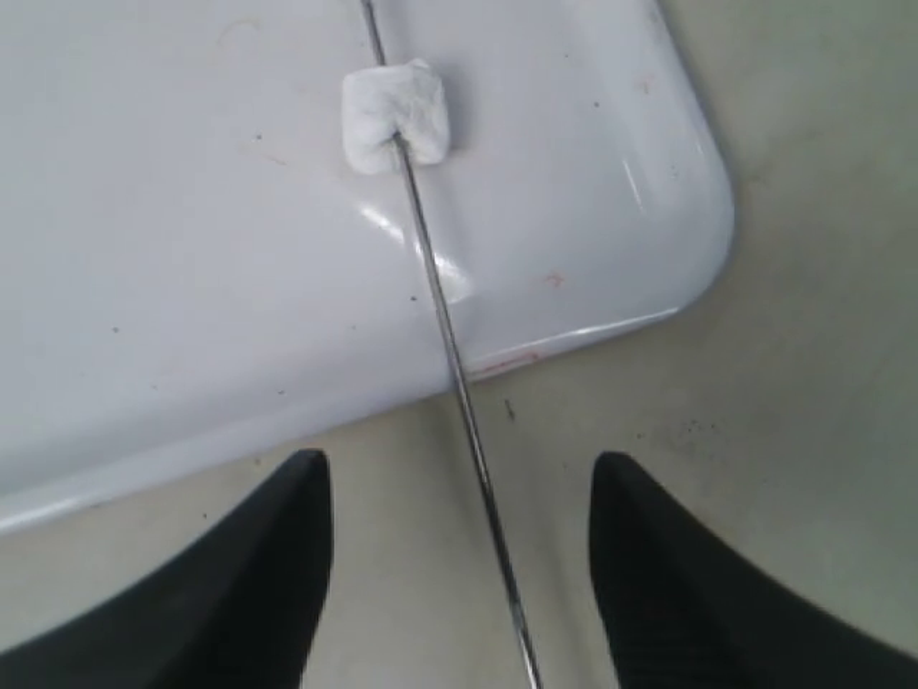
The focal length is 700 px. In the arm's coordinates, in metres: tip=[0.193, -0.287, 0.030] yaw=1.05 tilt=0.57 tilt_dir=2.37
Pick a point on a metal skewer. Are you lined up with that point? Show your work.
Metal skewer: at (462, 389)
Where the gripper would land: (439, 489)
Gap right in the image ≈ 0.004 m
Gap up in the image ≈ 0.022 m
Image right, in the arm's axes = (cos(yaw), sin(yaw)) = (cos(1.05), sin(1.05)) = (0.498, 0.867)
Image up, in the arm's axes = (-sin(yaw), cos(yaw)) = (-0.867, 0.498)
Move = gap right · image right + gap up · image up = 0.004 · (0.498, 0.867) + 0.022 · (-0.867, 0.498) = (-0.017, 0.014) m
New position = tip + move = (0.193, -0.287) + (-0.017, 0.014) = (0.176, -0.273) m
Distance to move = √((-0.017)² + 0.014²) = 0.022 m
Lined up (within 0.02 m)? 0.022 ≥ 0.02, so no
